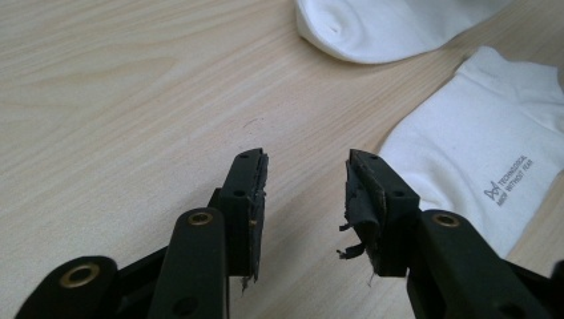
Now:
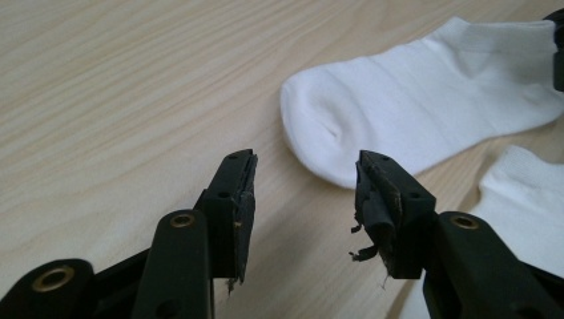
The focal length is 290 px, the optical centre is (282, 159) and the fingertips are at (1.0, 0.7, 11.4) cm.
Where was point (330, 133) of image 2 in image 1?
[332, 30]
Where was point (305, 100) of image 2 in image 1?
[312, 6]
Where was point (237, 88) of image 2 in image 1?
out of view
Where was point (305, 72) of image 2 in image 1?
out of view
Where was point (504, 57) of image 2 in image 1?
out of view
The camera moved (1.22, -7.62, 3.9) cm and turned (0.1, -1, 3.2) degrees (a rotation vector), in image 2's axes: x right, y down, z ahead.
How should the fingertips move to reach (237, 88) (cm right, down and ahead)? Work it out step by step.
Match in image 1: out of view, so can't triangulate
Depth ≈ 16.5 cm
Right of the camera = (x - centre x) × depth / focal length = (237 - 282) × 16.5 / 290 = -2.6 cm
Down from the camera = (y - centre y) × depth / focal length = (88 - 159) × 16.5 / 290 = -4.0 cm
Offset = (right, down, depth) - fingertips = (-2.6, -4.0, 16.5) - (1.0, 0.7, 11.4) = (-3.6, -4.7, 5.1) cm
Would closing now pinch that exact spot? no
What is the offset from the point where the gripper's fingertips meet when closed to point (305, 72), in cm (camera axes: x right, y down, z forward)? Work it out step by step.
Match in image 1: out of view, so can't triangulate
Depth ≈ 16.4 cm
Right of the camera = (x - centre x) × depth / focal length = (305 - 282) × 16.4 / 290 = 1.3 cm
Down from the camera = (y - centre y) × depth / focal length = (72 - 159) × 16.4 / 290 = -4.9 cm
Offset = (right, down, depth) - fingertips = (1.3, -4.9, 16.4) - (1.0, 0.7, 11.4) = (0.3, -5.6, 5.0) cm
Would closing now pinch that exact spot? no
